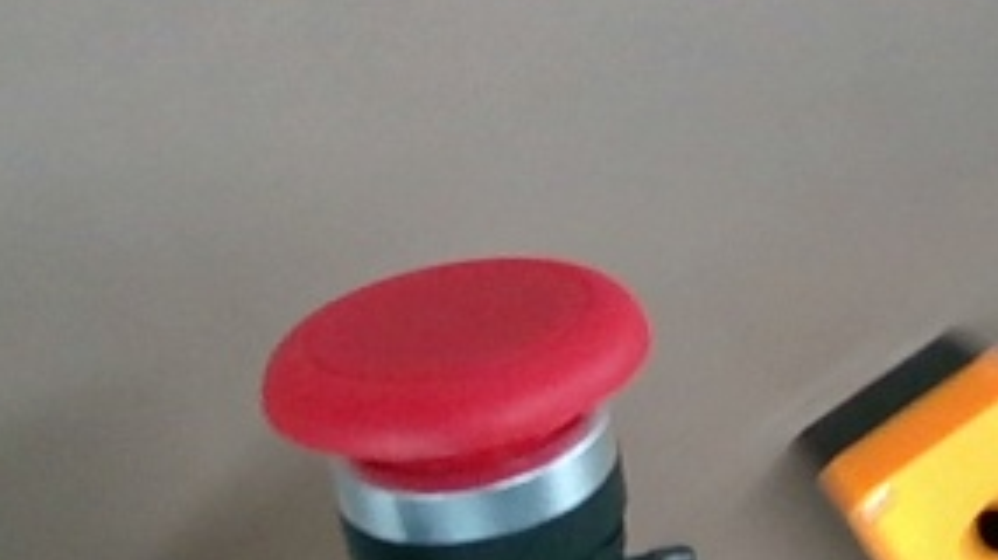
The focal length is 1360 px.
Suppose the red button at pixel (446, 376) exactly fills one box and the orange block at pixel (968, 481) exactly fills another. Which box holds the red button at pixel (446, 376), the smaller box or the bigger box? the smaller box
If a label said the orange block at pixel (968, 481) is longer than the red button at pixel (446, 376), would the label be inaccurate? no
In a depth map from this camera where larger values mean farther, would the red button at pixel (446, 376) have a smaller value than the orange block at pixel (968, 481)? yes
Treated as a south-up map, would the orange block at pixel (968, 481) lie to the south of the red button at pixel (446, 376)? no
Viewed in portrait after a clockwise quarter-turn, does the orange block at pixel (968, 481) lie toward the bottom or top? bottom
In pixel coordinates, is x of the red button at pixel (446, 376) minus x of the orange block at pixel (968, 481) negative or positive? negative
